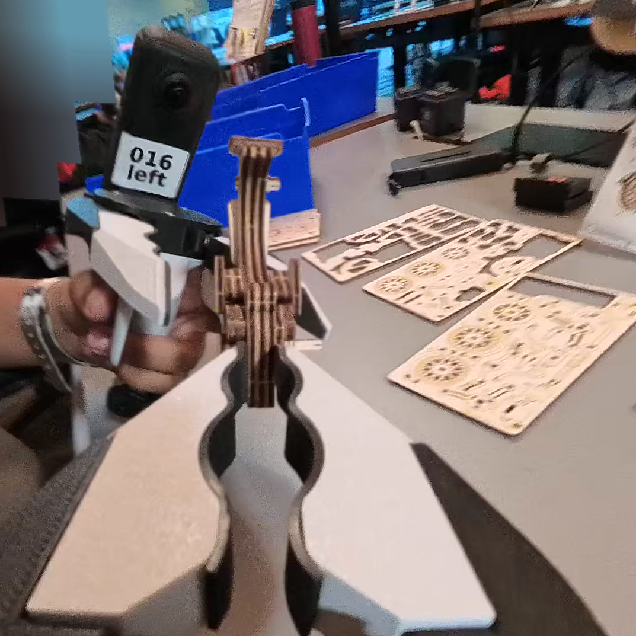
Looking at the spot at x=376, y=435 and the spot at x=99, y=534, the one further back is the spot at x=376, y=435.
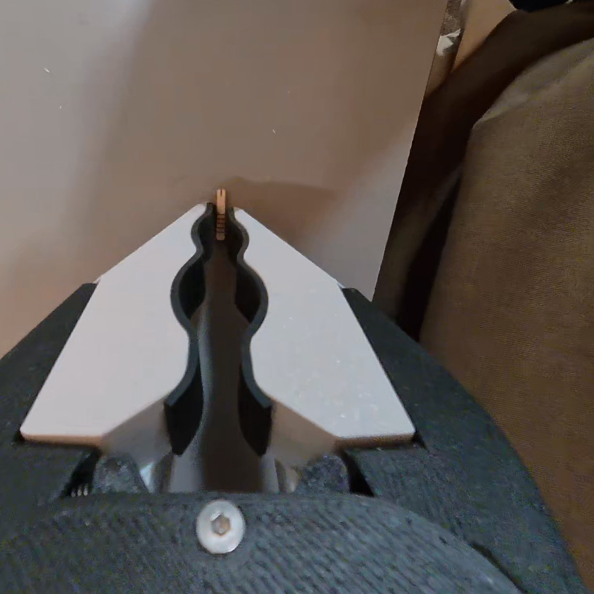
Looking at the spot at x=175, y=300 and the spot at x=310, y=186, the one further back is the spot at x=310, y=186.
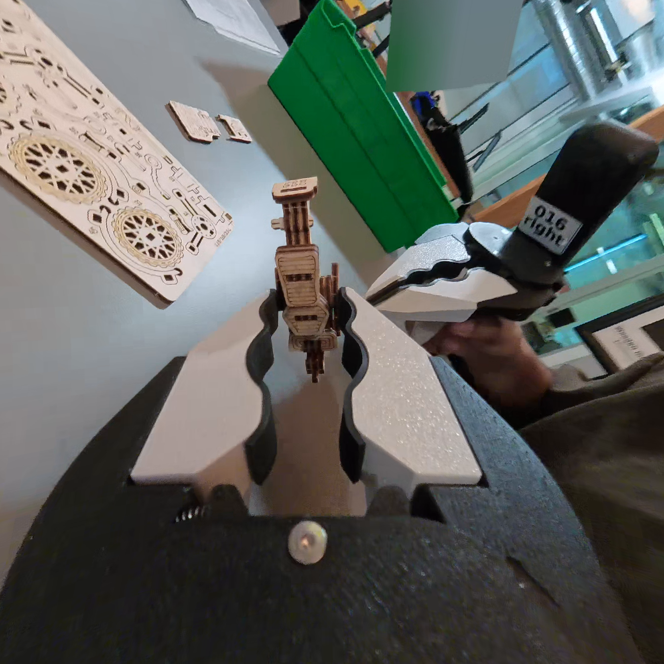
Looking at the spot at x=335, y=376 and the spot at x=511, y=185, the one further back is the spot at x=511, y=185.
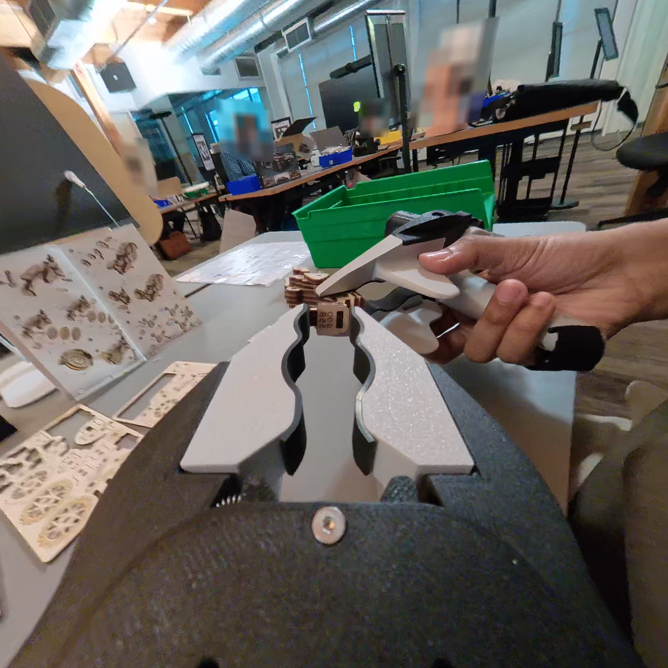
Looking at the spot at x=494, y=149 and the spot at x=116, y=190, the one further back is the spot at x=494, y=149.
